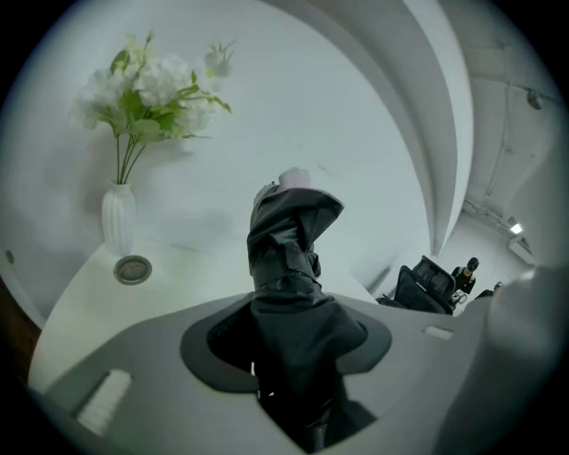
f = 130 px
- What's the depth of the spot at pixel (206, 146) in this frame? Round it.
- 0.19 metres
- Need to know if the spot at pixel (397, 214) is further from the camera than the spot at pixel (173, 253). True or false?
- true
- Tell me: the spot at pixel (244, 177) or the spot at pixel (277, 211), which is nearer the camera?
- the spot at pixel (277, 211)
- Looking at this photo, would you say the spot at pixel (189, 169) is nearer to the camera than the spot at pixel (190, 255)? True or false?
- true
